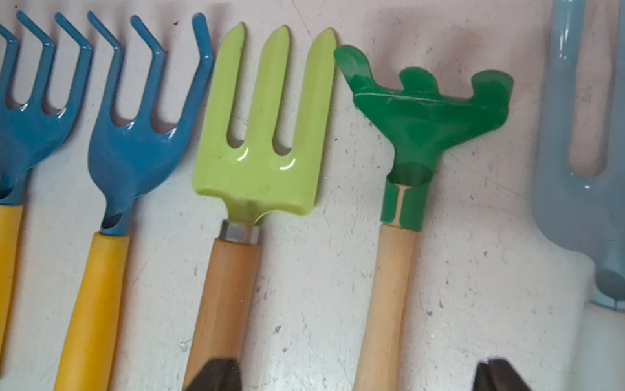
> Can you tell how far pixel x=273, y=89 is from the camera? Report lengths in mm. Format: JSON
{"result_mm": 226}
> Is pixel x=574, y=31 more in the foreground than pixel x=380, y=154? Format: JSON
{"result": true}
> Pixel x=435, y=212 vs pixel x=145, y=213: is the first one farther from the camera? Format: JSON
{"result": false}
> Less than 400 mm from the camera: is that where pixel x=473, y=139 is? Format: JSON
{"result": true}
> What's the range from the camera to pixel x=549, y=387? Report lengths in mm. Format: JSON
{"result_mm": 177}
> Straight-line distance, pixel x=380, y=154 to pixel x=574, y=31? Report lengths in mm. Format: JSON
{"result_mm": 99}
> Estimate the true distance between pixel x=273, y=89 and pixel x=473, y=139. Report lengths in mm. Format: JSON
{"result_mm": 104}
